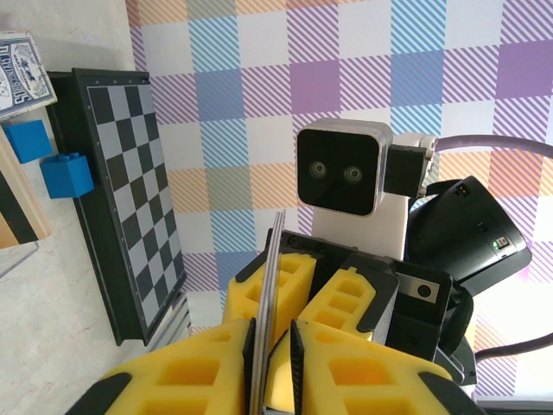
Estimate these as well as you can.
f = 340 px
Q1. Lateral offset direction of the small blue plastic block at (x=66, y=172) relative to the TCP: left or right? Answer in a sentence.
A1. The small blue plastic block at (x=66, y=172) is positioned to the gripper's left.

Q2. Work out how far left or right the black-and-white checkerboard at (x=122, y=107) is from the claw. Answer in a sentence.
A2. In the left-right direction, the black-and-white checkerboard at (x=122, y=107) is displaced from the claw by 19.1 centimeters to the left.

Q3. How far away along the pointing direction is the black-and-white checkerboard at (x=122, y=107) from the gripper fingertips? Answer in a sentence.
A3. Ignoring sideways offset, the black-and-white checkerboard at (x=122, y=107) is ahead of the fingertips along the gripper's axis by 37.8 centimeters.

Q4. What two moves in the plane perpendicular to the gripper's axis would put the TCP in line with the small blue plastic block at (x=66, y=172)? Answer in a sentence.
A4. It's 21.1 centimeters to the left and 4.6 centimeters down in the gripper's frame.

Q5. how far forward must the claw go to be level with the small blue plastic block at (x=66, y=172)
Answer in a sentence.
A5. Depth-wise, along the approach, the small blue plastic block at (x=66, y=172) lies in front of the fingers by 26.0 centimeters.

